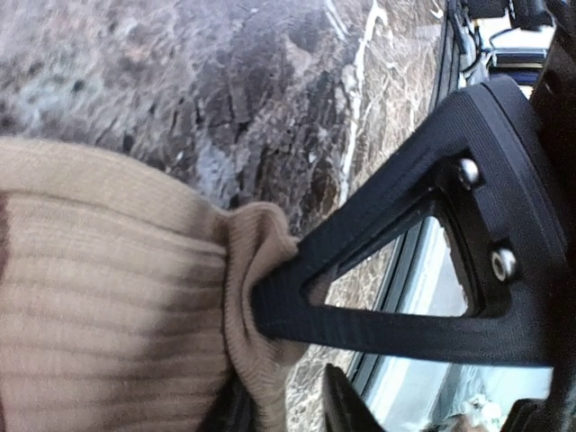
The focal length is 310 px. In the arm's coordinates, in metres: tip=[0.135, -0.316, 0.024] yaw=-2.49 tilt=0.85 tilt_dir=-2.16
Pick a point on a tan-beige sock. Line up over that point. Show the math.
Tan-beige sock: at (129, 276)
Spot straight below the gripper: (263, 366)
Gap right in the picture ≈ -0.040 m
Gap up in the picture ≈ 0.045 m
Picture right, in the arm's axes = (cos(yaw), sin(yaw)) = (cos(-2.49), sin(-2.49)) = (-0.795, -0.606)
Picture up, in the arm's axes = (-sin(yaw), cos(yaw)) = (0.606, -0.795)
Move = gap right × picture right + gap up × picture up = -0.040 × (-0.795, -0.606) + 0.045 × (0.606, -0.795) = (0.059, -0.012) m
Goal = tip + move = (0.135, -0.316) + (0.059, -0.012) = (0.194, -0.328) m
Distance to move = √(0.059² + (-0.012)²) = 0.060 m
Lined up to begin with (within 0.02 m)? 0.060 ≥ 0.02, so no
